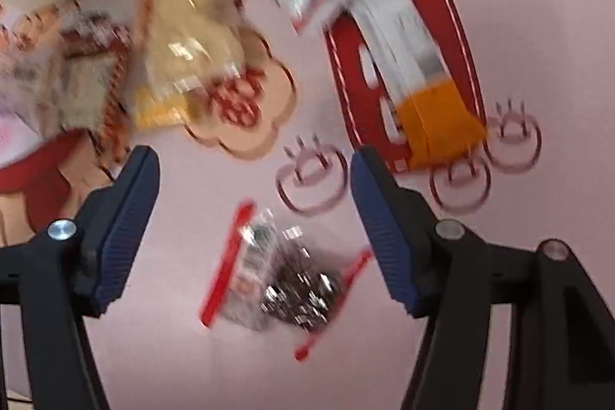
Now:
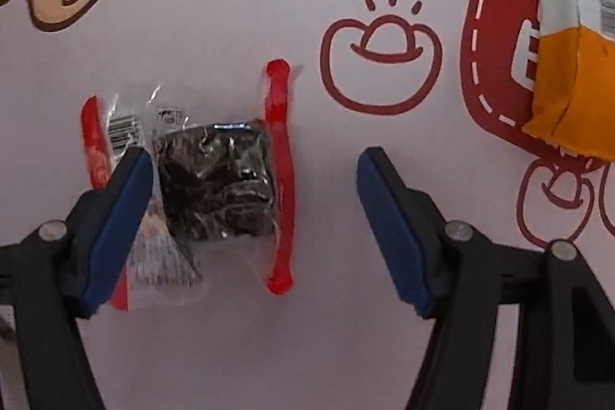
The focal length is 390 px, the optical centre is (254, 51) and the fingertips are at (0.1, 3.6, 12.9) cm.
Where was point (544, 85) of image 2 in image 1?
[410, 133]
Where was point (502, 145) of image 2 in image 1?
[406, 176]
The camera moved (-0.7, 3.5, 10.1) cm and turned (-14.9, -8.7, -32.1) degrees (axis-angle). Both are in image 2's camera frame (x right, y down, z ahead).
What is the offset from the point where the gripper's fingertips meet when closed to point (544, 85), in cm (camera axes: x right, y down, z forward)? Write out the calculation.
Same point in image 1: (410, 133)
Lens distortion: too large to triangulate
Depth by eye ≈ 11.3 cm
Right of the camera ≈ 10.6 cm
Down from the camera ≈ 1.3 cm
From the fingertips = (right, down, depth) − fingertips = (10.6, 1.3, 11.3) − (0.1, 3.6, 12.9) = (10.5, -2.3, -1.6) cm
Would closing now pinch that exact spot? no
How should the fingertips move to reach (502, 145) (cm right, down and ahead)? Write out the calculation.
Same point in image 1: (406, 176)
Lens distortion: too large to triangulate
Depth by eye ≈ 11.8 cm
Right of the camera ≈ 9.0 cm
Down from the camera ≈ 3.4 cm
From the fingertips = (right, down, depth) − fingertips = (9.0, 3.4, 11.8) − (0.1, 3.6, 12.9) = (8.9, -0.2, -1.1) cm
Would closing now pinch that exact spot? no
